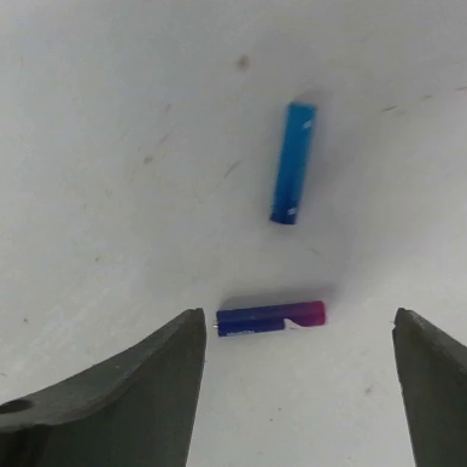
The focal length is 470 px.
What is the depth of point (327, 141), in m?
0.18
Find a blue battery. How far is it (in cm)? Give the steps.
Location: (301, 114)
Edges: (284, 224), (303, 102)
Span in pixels = √((303 − 284)² + (224 − 102)²) = 123 px
True span ≈ 4.3 cm
Depth = focal length × true span ÷ span in pixels = 470 × 4.3 ÷ 123 = 16.4 cm
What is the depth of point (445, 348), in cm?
10.9
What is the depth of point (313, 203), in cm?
18.3
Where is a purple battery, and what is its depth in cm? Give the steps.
Location: (285, 316)
Edges: (216, 324), (325, 313)
Span in pixels = √((325 − 216)² + (324 − 313)²) = 110 px
True span ≈ 4.3 cm
Depth = focal length × true span ÷ span in pixels = 470 × 4.3 ÷ 110 = 18.4 cm
